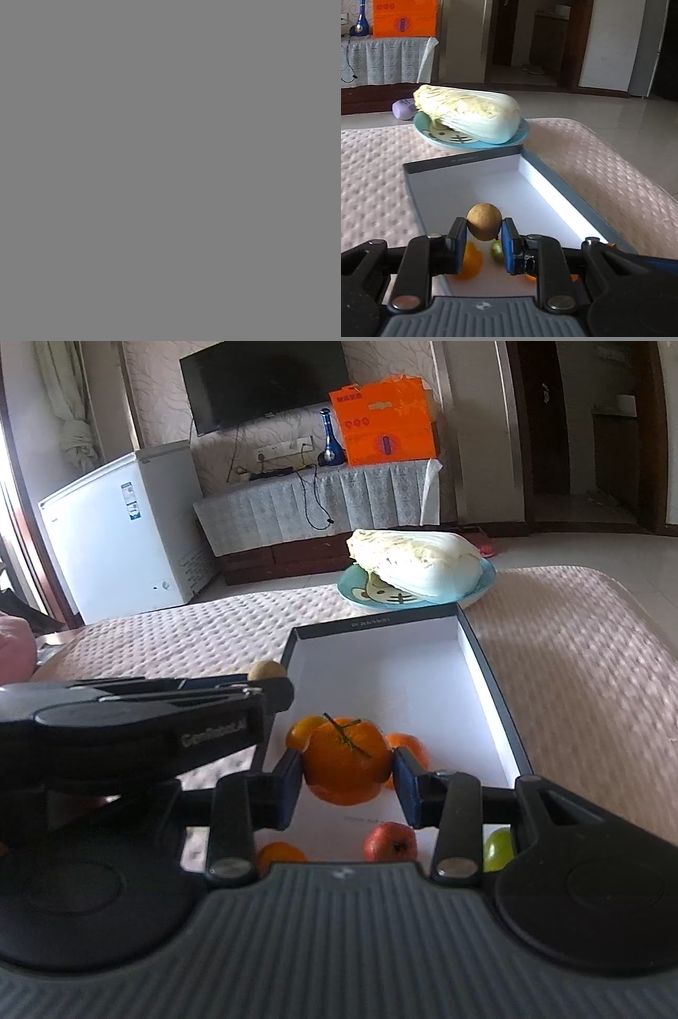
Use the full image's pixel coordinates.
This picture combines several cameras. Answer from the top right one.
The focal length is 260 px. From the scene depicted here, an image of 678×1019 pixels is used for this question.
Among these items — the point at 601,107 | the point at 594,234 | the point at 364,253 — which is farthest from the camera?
the point at 601,107

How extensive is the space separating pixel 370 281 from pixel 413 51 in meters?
1.662

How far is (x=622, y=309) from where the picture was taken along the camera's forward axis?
5.4 cm

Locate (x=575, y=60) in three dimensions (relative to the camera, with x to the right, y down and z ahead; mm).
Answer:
(690, -1088, 2470)

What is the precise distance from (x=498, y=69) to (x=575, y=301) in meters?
3.110

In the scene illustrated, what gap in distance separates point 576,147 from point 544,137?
2.64 inches

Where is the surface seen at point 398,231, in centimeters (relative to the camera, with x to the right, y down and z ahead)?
(-12.1, 7.0, 26.7)

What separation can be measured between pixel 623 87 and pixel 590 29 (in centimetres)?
88.5

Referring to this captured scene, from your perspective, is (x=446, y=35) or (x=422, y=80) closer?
(x=422, y=80)

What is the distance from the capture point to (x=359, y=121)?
1.447 meters

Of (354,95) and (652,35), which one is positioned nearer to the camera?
(354,95)

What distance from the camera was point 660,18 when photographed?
2456 mm

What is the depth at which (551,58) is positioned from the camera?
3.017 meters

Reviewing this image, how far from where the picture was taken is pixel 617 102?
275.9 centimetres

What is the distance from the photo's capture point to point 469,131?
42.8cm

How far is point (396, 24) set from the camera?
1.330 m

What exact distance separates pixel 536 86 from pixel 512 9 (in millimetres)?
1282

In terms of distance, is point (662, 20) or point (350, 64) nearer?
point (350, 64)

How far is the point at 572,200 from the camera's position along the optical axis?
306 millimetres

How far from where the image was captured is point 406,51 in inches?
56.12

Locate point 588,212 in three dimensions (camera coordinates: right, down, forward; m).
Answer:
(0.090, 0.049, 0.285)

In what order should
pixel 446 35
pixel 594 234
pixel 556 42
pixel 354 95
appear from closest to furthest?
pixel 594 234, pixel 354 95, pixel 446 35, pixel 556 42
